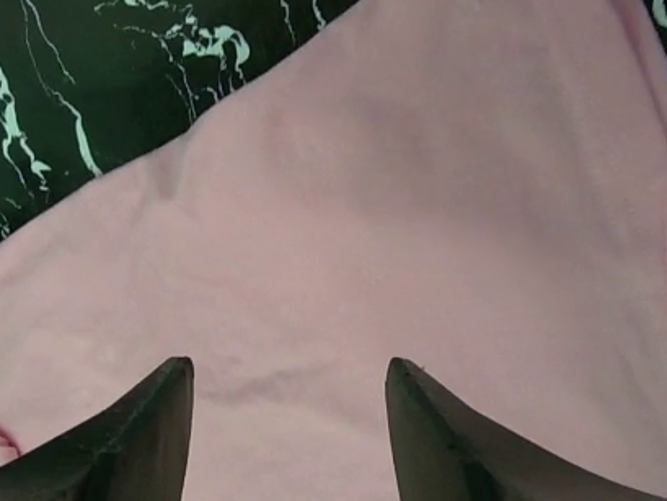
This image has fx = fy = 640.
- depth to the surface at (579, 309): 23 cm
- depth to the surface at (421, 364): 26 cm
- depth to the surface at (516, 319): 24 cm
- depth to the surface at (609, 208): 21 cm
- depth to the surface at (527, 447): 9 cm
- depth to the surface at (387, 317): 26 cm
